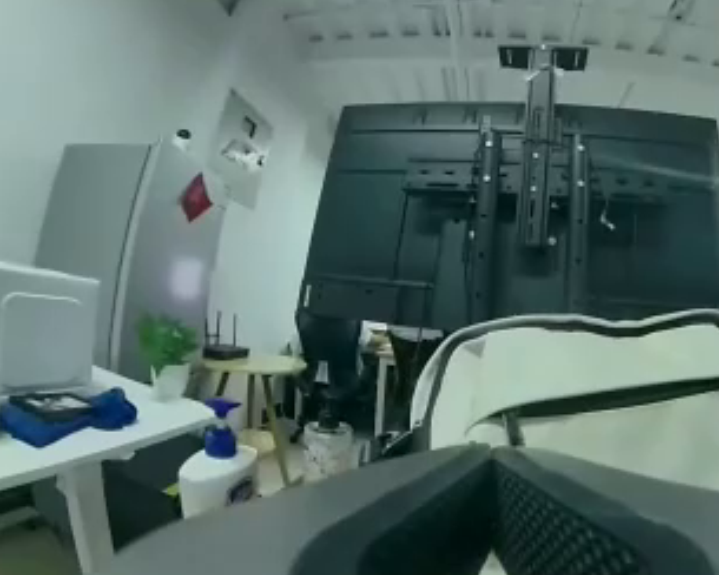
From the point at (225, 123), how far is the point at (609, 109)? In feet, please. Round it. Tell me briefly.

Approximately 7 ft.

Guess how far the point at (333, 102) is from the lens. In feet, please. Round it. Answer in a sentence.

I'd estimate 11 ft.

The point at (225, 123) is how far from the camera? In feet, please. Round it. Tell me briefly.

7 ft.

